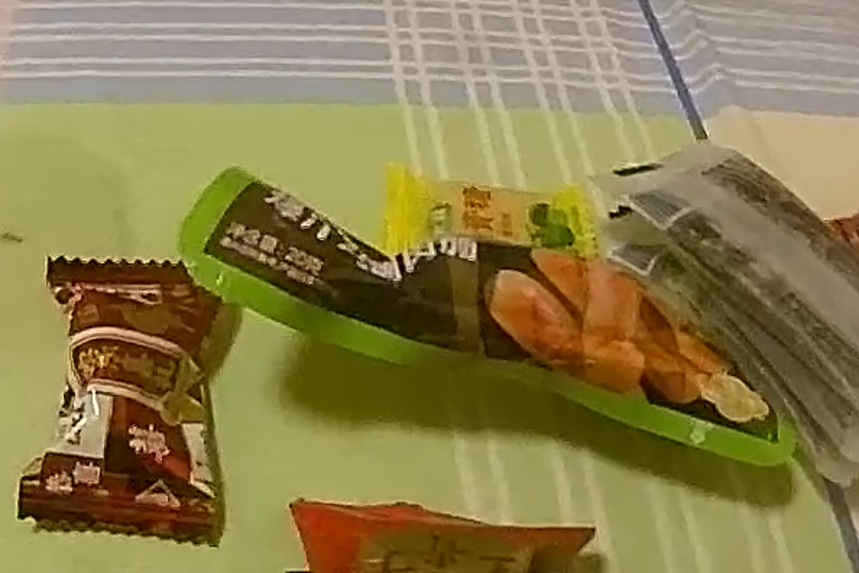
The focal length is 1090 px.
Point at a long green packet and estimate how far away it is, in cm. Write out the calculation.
Position in the image: (570, 324)
Endpoints: (184, 222), (743, 382)
Size in pixels = sqrt((743 - 184)^2 + (382 - 222)^2) = 581 px
True size ≈ 10.2 cm
Depth = focal length * true size / size in pixels = 1090 * 10.2 / 581 = 19.1 cm
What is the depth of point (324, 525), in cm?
16.6
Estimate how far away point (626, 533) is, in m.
0.19
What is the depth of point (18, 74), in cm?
24.8
